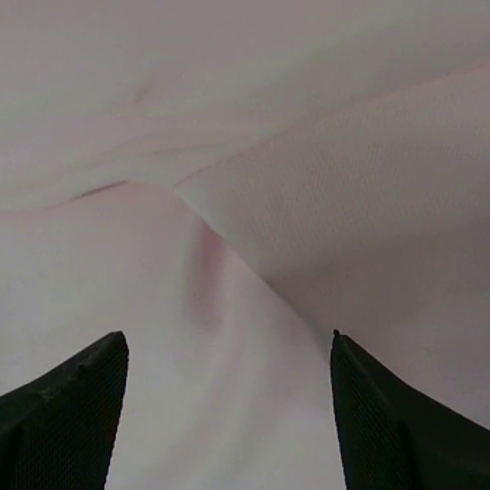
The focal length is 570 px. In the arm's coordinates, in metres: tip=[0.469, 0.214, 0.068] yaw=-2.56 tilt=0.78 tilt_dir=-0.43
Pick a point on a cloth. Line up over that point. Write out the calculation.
Cloth: at (225, 148)
Going straight down, the gripper lands at: (294, 306)
Offset right in the picture ≈ -0.023 m
Offset up in the picture ≈ 0.051 m
Picture right, in the arm's axes = (cos(yaw), sin(yaw)) = (cos(-2.56), sin(-2.56)) = (-0.836, -0.549)
Picture up, in the arm's axes = (-sin(yaw), cos(yaw)) = (0.549, -0.836)
Move = offset right × picture right + offset up × picture up = -0.023 × (-0.836, -0.549) + 0.051 × (0.549, -0.836) = (0.047, -0.030) m
New position = tip + move = (0.469, 0.214) + (0.047, -0.030) = (0.516, 0.184) m
Distance to move = √(0.047² + (-0.030)²) = 0.056 m
Lined up to begin with (within 0.02 m)? 0.056 ≥ 0.02, so no
